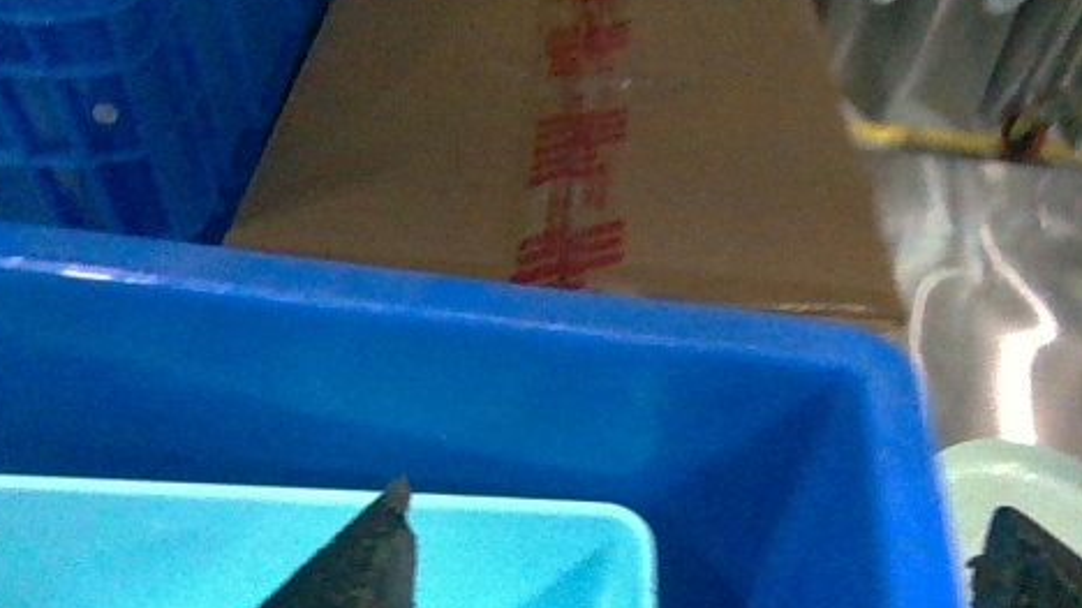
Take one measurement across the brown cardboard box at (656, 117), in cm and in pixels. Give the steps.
True size ≈ 39.2 cm
Edges: (301, 74), (850, 142)
Apparent size = √((850 − 301)² + (142 − 74)²) = 553 px
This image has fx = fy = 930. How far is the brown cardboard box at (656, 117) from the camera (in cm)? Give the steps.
Distance = focal length × true size ÷ apparent size = 930 × 39.2 ÷ 553 = 65.9 cm
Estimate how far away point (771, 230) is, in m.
0.593
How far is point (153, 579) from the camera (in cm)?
29.2
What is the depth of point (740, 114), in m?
0.676
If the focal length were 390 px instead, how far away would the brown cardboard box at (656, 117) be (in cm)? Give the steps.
Distance = focal length × true size ÷ apparent size = 390 × 39.2 ÷ 553 = 27.6 cm
